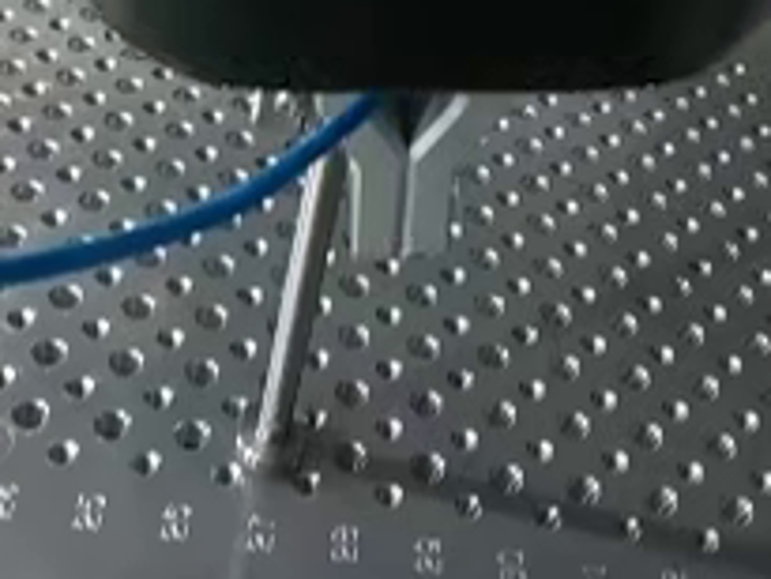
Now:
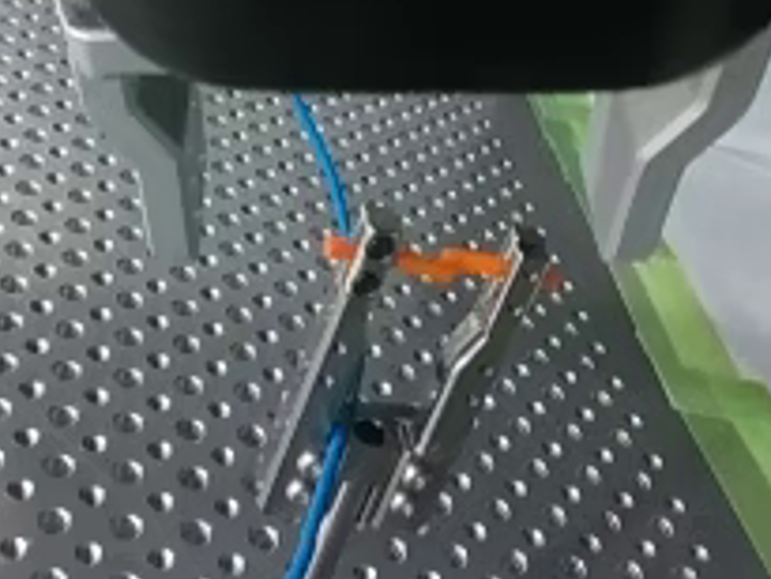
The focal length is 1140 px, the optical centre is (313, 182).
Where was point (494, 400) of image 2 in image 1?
[620, 139]
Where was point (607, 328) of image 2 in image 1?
[765, 82]
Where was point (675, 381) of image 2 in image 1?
out of view
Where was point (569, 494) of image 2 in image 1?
[687, 225]
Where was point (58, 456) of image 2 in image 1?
[174, 161]
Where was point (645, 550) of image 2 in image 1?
[762, 278]
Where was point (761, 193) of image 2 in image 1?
out of view
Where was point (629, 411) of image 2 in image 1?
out of view
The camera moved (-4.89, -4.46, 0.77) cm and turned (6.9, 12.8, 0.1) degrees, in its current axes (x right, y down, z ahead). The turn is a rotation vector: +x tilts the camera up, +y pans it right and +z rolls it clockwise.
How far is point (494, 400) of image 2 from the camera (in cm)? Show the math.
Same point in image 1: (620, 139)
Lens distortion: small
Corrected for the turn = (620, 139) rotated by (-6.9, -12.8, -0.1) degrees = (358, 276)
Disparity in x = 358 - 494 = -136 px
Pixels from centre = 358 - 313 = 45 px
Depth = (focal length × move right - pixels from centre × move ahead) / disparity = (1140 × (-4.89) - 45 × 0.77) / (-136) = (-5574.6 - 34.65) / (-136) = -5609.25 / (-136) = 41.2 cm
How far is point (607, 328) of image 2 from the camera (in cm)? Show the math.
Same point in image 1: (765, 82)
Lens distortion: small
Corrected for the turn = (765, 82) rotated by (-6.9, -12.8, -0.1) degrees = (489, 221)
Disparity in x = 489 - 607 = -118 px
Pixels from centre = 489 - 313 = 176 px
Depth = (focal length × move right - pixels from centre × move ahead) / disparity = (1140 × (-4.89) - 176 × 0.77) / (-118) = (-5574.6 - 135.52) / (-118) = -5710.12 / (-118) = 48.4 cm
